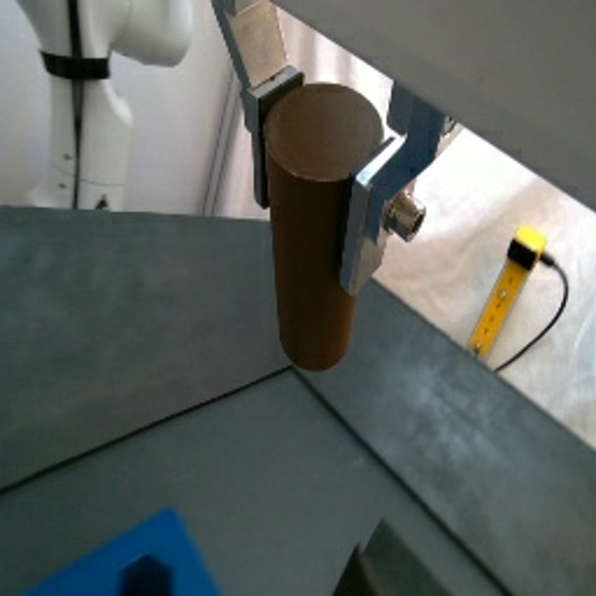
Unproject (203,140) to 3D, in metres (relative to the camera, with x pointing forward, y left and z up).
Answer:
(1.030, 0.247, 0.340)

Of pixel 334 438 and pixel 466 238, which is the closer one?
pixel 334 438

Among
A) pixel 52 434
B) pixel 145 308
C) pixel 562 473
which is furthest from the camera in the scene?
pixel 562 473

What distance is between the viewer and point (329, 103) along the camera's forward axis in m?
0.137

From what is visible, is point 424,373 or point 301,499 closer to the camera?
point 301,499

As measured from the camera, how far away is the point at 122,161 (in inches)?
21.81

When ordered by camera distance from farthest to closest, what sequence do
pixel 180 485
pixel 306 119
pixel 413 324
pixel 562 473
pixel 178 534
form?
1. pixel 413 324
2. pixel 562 473
3. pixel 180 485
4. pixel 178 534
5. pixel 306 119

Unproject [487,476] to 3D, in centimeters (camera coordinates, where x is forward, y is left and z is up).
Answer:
(53.0, -28.9, -19.3)

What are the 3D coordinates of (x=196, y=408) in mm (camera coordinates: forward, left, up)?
(510, 132, -113)

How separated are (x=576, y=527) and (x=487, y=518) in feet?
0.355

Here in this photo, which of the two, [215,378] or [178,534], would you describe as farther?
[215,378]

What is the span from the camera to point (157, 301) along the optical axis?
0.477m

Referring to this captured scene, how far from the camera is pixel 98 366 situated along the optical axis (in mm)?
411

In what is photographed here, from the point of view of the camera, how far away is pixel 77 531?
13.24 inches

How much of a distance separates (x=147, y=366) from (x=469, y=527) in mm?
469

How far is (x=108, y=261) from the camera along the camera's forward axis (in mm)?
435

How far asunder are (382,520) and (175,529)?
25.0 centimetres

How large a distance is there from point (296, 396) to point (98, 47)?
0.476 meters

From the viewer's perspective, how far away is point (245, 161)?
3.340 ft

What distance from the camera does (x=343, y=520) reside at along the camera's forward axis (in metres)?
0.466

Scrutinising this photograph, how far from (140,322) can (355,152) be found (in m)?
0.398

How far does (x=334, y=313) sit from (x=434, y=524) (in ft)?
1.558

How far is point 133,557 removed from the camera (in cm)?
28.8
